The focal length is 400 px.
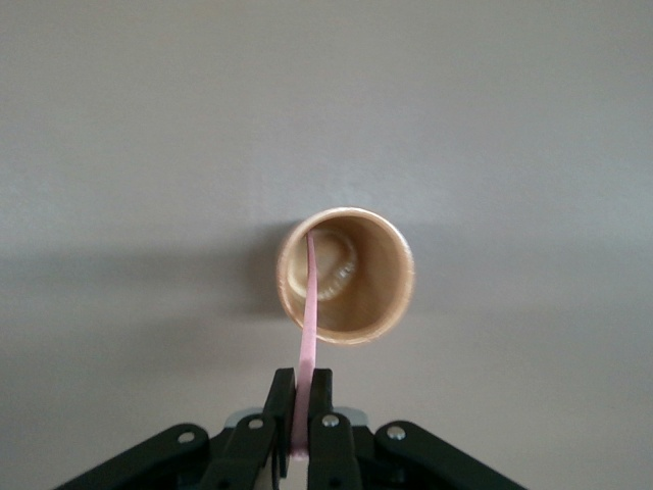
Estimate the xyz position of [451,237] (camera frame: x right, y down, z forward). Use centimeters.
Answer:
(11.4, -0.9, 36.7)

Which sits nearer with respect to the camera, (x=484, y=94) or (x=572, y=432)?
(x=484, y=94)

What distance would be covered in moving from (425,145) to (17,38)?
34.6 centimetres

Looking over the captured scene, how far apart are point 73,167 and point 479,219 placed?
0.35 metres

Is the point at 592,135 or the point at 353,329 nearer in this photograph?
the point at 353,329

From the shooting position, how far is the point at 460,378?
0.37 m

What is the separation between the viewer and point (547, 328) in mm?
385

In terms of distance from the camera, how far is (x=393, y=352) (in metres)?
0.36

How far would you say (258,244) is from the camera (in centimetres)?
34.2

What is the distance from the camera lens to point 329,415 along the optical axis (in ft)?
0.39

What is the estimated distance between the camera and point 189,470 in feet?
0.34

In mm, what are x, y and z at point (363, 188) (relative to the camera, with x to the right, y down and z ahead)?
(31, -52, 354)

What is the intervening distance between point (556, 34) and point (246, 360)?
422mm

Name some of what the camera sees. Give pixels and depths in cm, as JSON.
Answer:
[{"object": "orange-brown cup", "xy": [380, 292], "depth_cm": 26.4}, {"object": "pink chopstick", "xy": [306, 327], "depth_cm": 19.3}]

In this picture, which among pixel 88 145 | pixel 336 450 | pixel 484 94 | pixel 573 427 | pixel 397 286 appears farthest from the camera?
pixel 573 427

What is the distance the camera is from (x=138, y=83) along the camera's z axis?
0.32 meters

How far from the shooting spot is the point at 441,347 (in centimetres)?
37.0

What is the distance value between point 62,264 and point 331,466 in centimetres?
32.0
